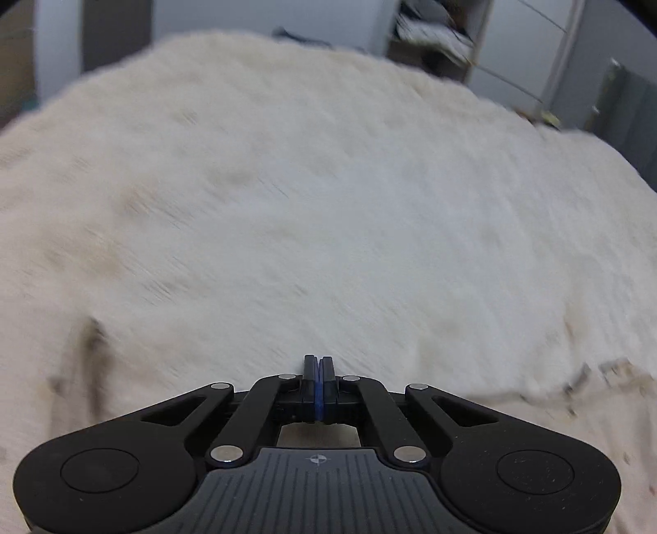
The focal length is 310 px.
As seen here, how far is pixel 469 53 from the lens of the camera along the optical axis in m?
1.317

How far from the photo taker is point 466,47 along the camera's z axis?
1296mm

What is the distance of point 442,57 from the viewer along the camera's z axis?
1396 mm

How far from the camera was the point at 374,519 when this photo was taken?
4.7cm
